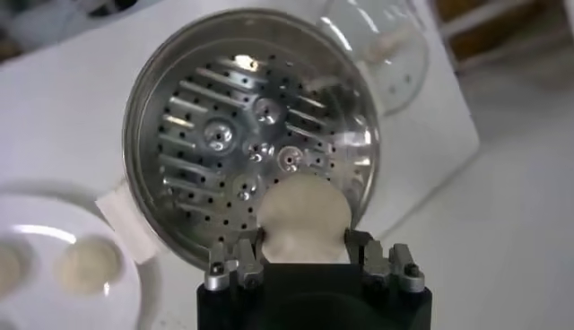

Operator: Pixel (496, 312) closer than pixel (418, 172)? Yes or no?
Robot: yes
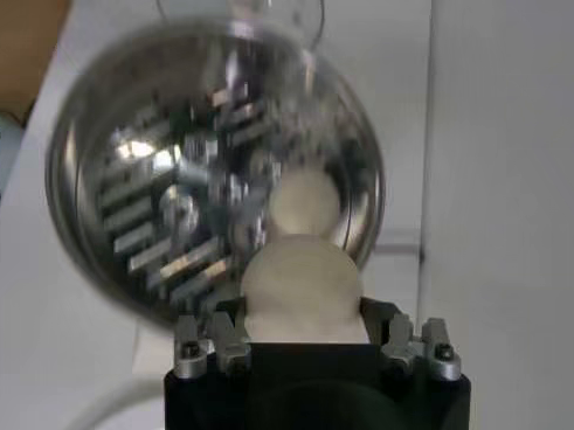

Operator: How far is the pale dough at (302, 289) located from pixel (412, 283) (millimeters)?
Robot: 414
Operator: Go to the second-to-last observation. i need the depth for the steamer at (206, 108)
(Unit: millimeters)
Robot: 365
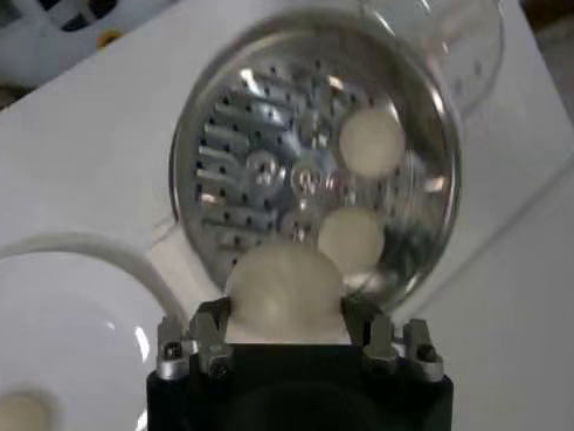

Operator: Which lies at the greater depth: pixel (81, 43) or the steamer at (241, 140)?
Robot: pixel (81, 43)
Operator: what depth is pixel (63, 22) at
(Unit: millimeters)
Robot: 899
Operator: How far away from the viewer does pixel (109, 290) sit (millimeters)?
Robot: 479
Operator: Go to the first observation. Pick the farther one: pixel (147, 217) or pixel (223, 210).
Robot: pixel (223, 210)
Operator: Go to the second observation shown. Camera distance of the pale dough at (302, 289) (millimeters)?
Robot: 228
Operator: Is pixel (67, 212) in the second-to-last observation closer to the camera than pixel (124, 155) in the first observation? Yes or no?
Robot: no
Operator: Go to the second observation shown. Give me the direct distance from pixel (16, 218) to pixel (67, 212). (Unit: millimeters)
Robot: 234
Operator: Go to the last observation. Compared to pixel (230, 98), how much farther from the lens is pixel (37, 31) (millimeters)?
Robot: 486
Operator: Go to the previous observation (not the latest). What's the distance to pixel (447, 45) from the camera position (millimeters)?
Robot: 692
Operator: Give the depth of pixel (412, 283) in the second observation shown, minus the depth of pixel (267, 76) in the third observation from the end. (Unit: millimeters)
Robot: 197
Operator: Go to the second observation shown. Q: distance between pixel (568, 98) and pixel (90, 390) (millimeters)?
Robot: 649
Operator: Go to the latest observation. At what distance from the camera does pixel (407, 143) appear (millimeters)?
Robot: 463
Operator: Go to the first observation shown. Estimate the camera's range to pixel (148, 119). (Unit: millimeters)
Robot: 338
